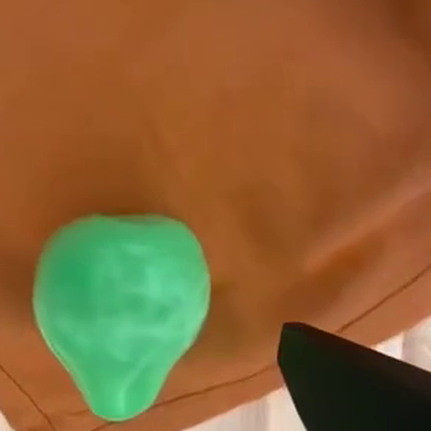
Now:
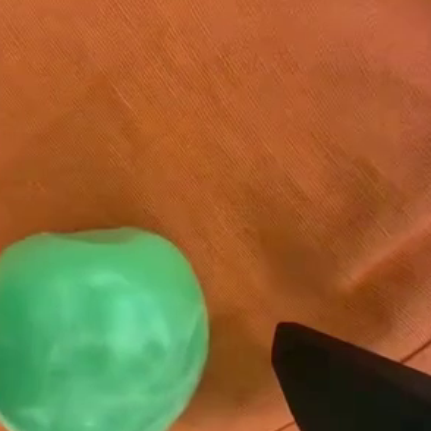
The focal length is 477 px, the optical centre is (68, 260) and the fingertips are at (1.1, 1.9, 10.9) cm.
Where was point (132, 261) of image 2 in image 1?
[160, 237]
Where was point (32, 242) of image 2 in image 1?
[90, 221]
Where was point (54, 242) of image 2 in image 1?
[106, 222]
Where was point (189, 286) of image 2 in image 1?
[199, 257]
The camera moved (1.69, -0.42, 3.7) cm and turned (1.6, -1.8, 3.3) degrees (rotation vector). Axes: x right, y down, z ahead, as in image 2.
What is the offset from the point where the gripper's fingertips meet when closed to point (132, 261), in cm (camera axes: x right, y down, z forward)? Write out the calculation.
In image 1: (160, 237)
Lens distortion: small
With the camera's turn undone = (160, 237) rotated by (-1.6, 1.8, -3.3) degrees = (174, 245)
Shift in x = 174 - 132 = 42 px
Pixels from centre = 174 - 68 = 106 px
Depth = (focal length * move right - pixels from centre * move ahead) / shift = (477 * 1.69 - 106 * 3.7) / 42 = (806.13 - 392.2) / 42 = 413.93 / 42 = 9.9 cm
Right of the camera = (x - centre x) * depth / focal length = (132 - 68) * 9.9 / 477 = 1.3 cm
Down from the camera = (y - centre y) * depth / focal length = (261 - 260) * 9.9 / 477 = 0.0 cm
Offset = (right, down, depth) - fingertips = (1.3, 0.0, 9.9) - (1.1, 1.9, 10.9) = (0.2, -1.9, -1.0) cm
Between the fingers? no
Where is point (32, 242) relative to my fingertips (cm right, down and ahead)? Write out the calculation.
In image 1: (90, 221)
Lens distortion: small
With the camera's turn undone = (90, 221) rotated by (-1.6, 1.8, -3.3) degrees = (103, 233)
Shift in x = 103 - 32 = 71 px
Pixels from centre = 103 - 68 = 35 px
Depth = (focal length * move right - pixels from centre * move ahead) / shift = (477 * 1.69 - 35 * 3.7) / 71 = (806.13 - 129.5) / 71 = 676.63 / 71 = 9.5 cm
Right of the camera = (x - centre x) * depth / focal length = (32 - 68) * 9.5 / 477 = -0.7 cm
Down from the camera = (y - centre y) * depth / focal length = (242 - 260) * 9.5 / 477 = -0.4 cm
Offset = (right, down, depth) - fingertips = (-0.7, -0.4, 9.5) - (1.1, 1.9, 10.9) = (-1.8, -2.3, -1.4) cm
Between the fingers? no
